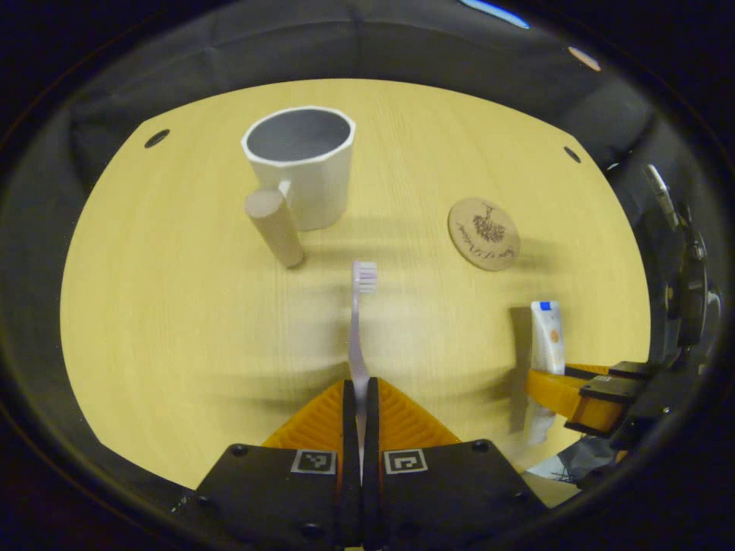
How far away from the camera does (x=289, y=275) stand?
220 millimetres

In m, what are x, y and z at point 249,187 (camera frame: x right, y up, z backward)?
(-0.135, 0.118, -0.245)

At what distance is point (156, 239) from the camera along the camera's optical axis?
213 millimetres

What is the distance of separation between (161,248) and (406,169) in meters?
0.315

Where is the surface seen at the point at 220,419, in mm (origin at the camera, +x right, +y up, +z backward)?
(-142, -161, -168)

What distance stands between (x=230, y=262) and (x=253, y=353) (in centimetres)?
10.4

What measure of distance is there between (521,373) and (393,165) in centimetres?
31.6

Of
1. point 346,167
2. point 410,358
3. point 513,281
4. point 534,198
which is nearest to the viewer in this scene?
point 346,167

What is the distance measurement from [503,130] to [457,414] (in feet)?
1.712

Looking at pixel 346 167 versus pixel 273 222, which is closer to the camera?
pixel 273 222

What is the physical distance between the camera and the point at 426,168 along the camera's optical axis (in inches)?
10.86

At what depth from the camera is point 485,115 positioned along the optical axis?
34.7cm

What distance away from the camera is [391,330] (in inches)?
8.49

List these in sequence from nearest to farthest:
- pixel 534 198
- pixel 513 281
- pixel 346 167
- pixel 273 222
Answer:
1. pixel 273 222
2. pixel 346 167
3. pixel 513 281
4. pixel 534 198

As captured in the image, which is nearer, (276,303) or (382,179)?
(276,303)

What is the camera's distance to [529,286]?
0.244 m

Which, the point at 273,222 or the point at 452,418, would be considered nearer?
the point at 273,222

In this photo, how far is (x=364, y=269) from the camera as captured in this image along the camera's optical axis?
6.64 inches

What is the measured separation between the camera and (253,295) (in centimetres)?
21.0

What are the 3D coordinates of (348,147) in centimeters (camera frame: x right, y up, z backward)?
(-1.2, 10.4, -15.3)

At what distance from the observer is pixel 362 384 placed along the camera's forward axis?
0.134 metres

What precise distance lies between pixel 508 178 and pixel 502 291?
0.649ft

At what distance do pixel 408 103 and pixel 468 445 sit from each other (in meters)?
0.489
